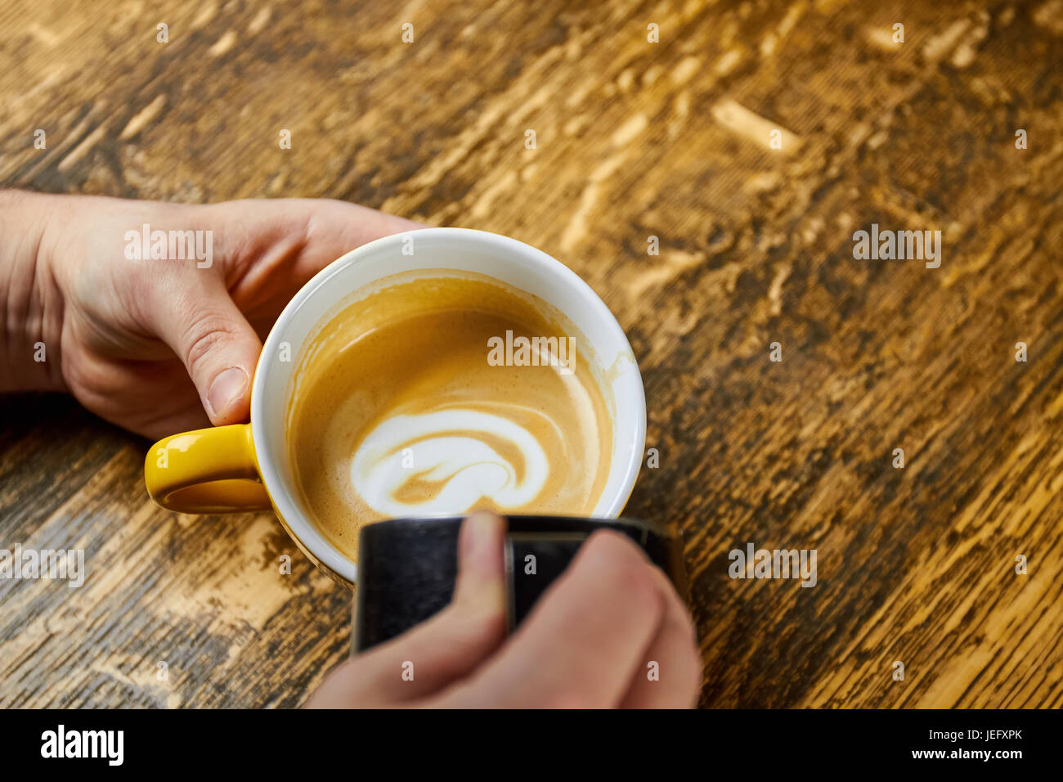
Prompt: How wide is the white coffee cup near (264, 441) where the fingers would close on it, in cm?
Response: Looks like 8.5 centimeters.

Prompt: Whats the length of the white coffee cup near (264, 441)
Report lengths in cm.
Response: Roughly 12.9 centimeters.

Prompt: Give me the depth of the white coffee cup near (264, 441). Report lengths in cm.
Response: 27.2 centimeters.

